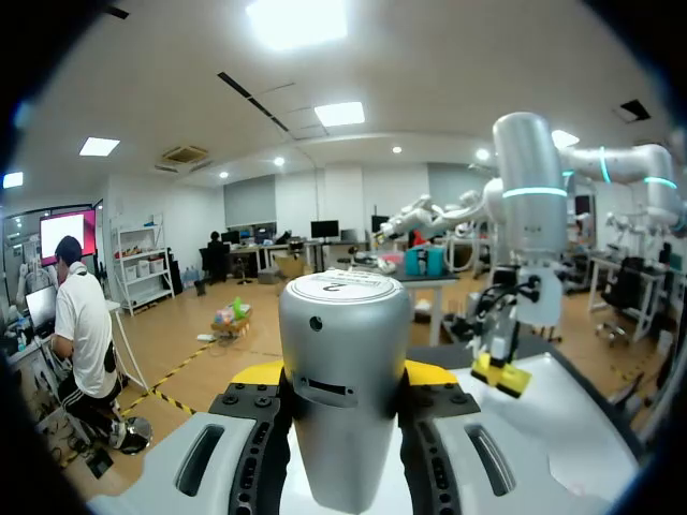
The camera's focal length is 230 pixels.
Question: By what amount is point <178, 212> deeper than the upright grey cylindrical inspection probe at <344, 323>? I need it in meters.
Answer: 3.83

Question: is point <427, 304> closer than 1 metre to the camera
Write 1 for yes and 0 for no.
Answer: 0

Question: camera to point <245, 126> distance pls
I need it in meters.
Answer: 2.48

Question: need distance point <218, 283> to the upright grey cylindrical inspection probe at <344, 323>
I need it in meters.
Answer: 5.33

Question: what is distance between point <374, 177> and point <245, 126>
I need it in meters.
Answer: 3.03

